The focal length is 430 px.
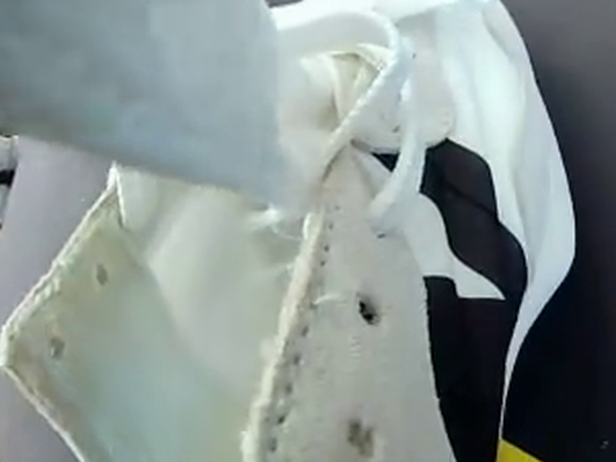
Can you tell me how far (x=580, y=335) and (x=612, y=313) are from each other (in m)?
0.015

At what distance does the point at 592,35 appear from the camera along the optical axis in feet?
0.498

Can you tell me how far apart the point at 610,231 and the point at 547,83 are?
73 millimetres

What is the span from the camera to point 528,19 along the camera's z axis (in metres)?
0.173

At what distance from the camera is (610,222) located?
12.8cm

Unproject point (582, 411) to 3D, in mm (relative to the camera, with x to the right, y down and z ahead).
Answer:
(91, 63, 117)

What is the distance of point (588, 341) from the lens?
12.3 cm

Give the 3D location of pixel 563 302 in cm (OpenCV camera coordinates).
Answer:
(8.9, 2.5, 13.2)

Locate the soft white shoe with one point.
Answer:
(181, 352)

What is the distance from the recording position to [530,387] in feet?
0.428

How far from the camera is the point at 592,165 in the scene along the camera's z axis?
0.453ft

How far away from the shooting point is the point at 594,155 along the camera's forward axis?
0.138 metres

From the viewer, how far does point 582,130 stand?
0.144 m
